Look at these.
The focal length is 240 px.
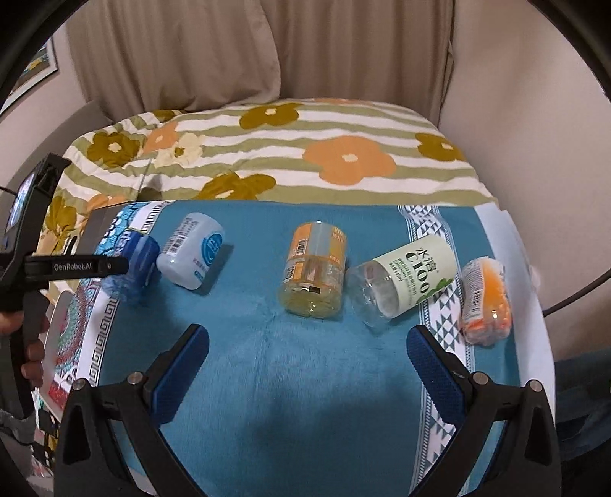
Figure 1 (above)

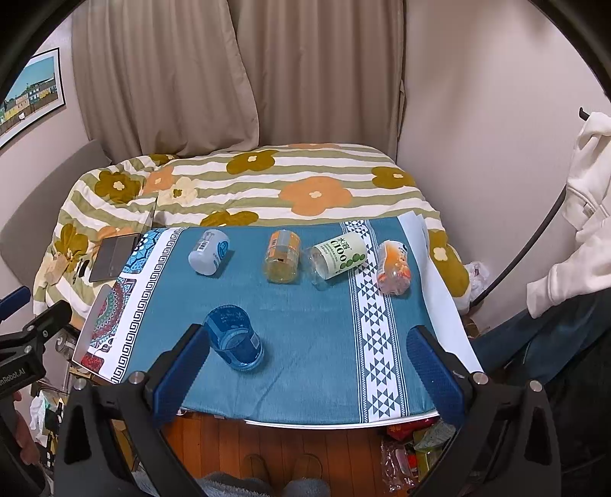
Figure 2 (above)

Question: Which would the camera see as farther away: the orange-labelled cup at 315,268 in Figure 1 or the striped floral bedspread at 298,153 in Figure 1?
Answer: striped floral bedspread

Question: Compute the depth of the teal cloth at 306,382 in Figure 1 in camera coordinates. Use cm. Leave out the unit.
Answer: 20.4

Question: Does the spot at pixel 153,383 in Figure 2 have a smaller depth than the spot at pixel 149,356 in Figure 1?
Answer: yes

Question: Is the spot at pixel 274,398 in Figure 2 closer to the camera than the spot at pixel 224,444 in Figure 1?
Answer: no

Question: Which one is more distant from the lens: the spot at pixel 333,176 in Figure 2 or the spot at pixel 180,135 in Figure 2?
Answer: spot at pixel 180,135 in Figure 2

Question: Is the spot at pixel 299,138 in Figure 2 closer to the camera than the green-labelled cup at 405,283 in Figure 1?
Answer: no

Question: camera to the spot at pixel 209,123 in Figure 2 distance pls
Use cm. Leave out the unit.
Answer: 120.7

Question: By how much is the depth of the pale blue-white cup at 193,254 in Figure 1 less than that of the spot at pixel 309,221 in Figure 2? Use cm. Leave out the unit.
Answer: 59.8

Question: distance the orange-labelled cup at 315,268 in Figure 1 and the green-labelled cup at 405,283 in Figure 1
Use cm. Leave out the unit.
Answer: 8.1

